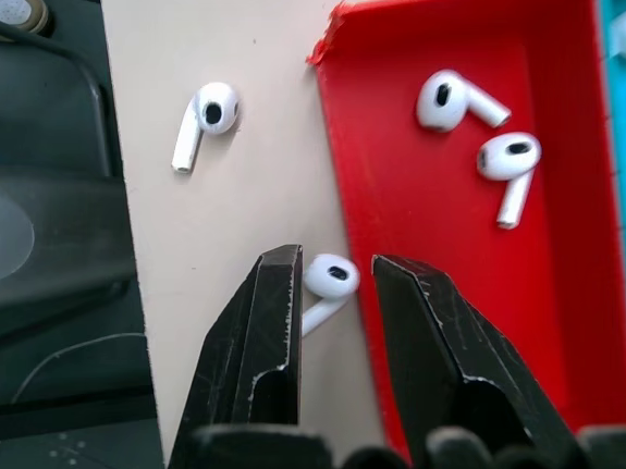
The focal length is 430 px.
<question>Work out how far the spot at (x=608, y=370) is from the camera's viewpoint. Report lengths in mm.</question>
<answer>I'd estimate 136 millimetres.</answer>
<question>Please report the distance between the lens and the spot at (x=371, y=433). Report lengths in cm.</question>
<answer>It's 15.3 centimetres away.</answer>
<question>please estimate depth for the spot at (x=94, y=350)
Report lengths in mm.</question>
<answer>Somewhere near 810 millimetres.</answer>
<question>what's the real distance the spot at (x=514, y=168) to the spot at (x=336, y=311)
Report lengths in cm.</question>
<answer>approx 7.5 centimetres</answer>
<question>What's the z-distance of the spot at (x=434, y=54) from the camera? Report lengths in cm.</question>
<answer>Approximately 14.1 centimetres.</answer>
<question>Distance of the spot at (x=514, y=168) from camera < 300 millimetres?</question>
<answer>Yes.</answer>
